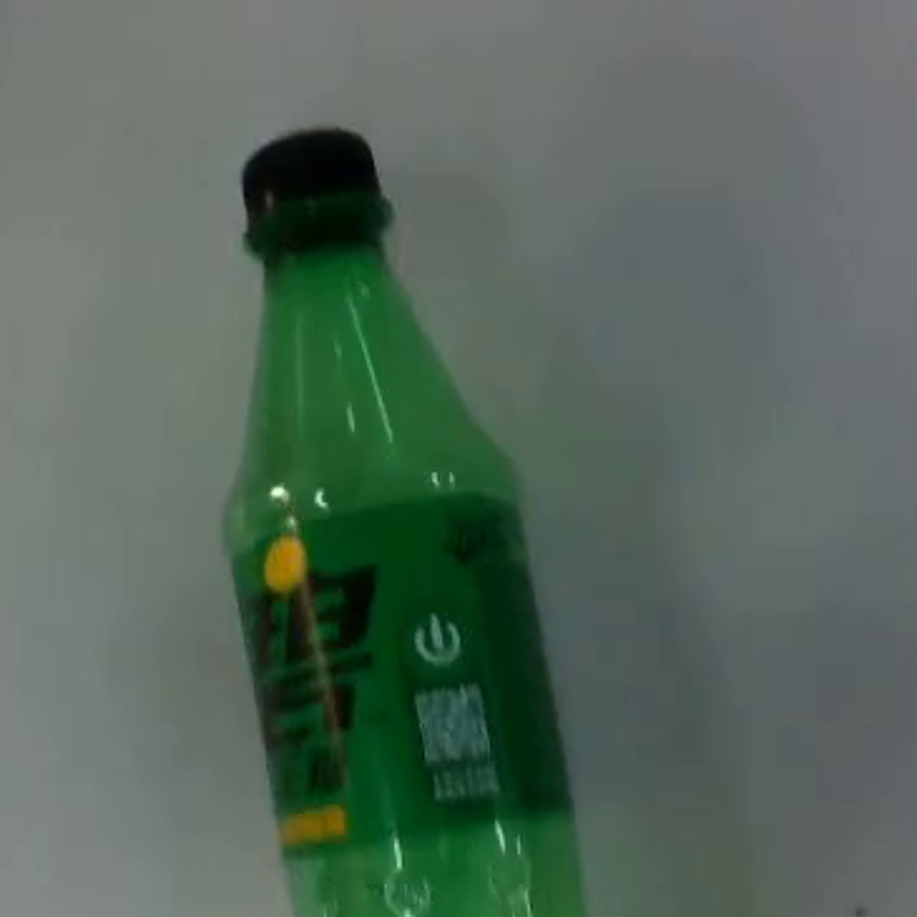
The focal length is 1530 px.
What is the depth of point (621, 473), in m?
0.337
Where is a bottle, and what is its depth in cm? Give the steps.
Location: (373, 528)
Edges: (260, 708), (542, 655)
Span in pixels = √((542 − 260)² + (708 − 655)²) = 287 px
Physical span ≈ 5.4 cm
Depth = focal length × physical span / span in pixels = 1530 × 5.4 / 287 = 28.8 cm
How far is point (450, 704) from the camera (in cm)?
27.4
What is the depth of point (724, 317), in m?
0.340
